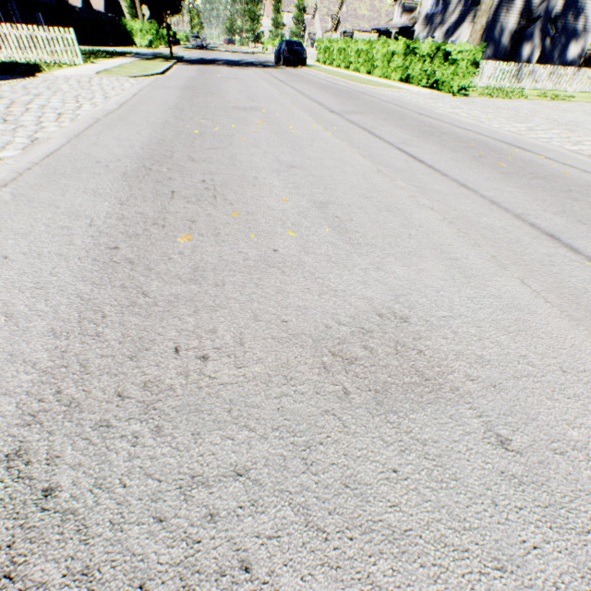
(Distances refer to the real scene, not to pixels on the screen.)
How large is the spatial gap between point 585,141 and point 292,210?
7990 millimetres

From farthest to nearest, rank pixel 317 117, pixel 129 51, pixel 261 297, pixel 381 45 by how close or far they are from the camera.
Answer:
pixel 129 51
pixel 381 45
pixel 317 117
pixel 261 297

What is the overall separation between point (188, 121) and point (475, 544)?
284 inches

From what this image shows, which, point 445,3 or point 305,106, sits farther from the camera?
point 445,3

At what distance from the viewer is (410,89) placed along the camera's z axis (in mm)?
13781

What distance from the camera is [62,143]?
435 cm

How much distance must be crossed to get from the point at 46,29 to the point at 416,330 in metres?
19.5

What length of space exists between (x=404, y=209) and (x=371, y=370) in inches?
90.2

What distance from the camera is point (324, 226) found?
2.85 m

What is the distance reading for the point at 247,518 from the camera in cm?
107

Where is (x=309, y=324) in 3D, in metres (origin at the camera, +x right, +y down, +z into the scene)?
(0.09, 0.18, 1.85)

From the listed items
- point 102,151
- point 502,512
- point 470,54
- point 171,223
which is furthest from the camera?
point 470,54

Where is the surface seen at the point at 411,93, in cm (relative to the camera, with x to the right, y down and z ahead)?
(497, -865, 1266)

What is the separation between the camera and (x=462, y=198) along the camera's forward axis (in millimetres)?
3645

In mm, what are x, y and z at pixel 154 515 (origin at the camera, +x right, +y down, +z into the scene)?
(-505, 790, 1061)

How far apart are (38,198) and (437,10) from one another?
3771 cm

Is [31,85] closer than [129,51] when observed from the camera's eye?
Yes

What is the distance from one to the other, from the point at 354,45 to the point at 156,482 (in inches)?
1089

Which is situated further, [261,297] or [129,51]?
[129,51]

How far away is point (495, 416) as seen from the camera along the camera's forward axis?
1.44m

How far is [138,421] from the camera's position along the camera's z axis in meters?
1.32

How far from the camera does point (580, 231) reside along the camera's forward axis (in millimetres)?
3119

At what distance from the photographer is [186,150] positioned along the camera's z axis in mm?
4441
